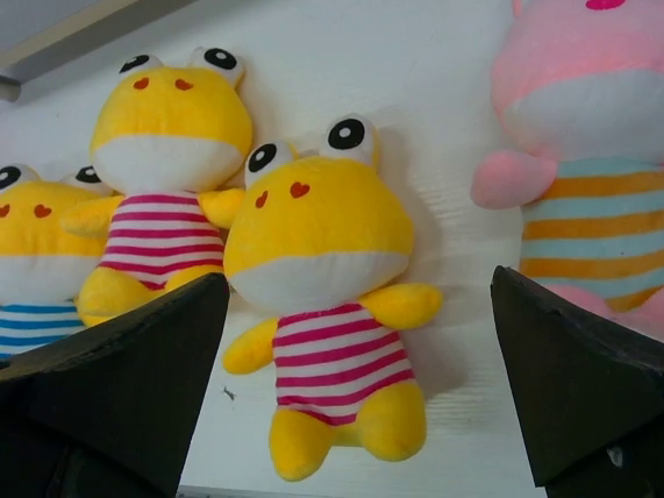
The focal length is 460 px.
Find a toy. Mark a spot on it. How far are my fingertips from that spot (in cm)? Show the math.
Where the fingertips would meet: pixel (358, 281), depth ~ 14.9 cm
Toy: pixel (319, 239), depth ~ 24.1 cm
Ahead = object depth - fingertip depth = 24.1 - 14.9 = 9.2 cm
Right of the fingertips ~ -2.4 cm
Down from the fingertips ~ -1.0 cm
Distance = sqrt(ahead**2 + right**2 + down**2) = sqrt(9.2**2 + (-2.4)**2 + (-1.0)**2) = 9.6 cm
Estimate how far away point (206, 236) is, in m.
0.320
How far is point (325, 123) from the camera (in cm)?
33.8
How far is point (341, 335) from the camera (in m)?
0.250
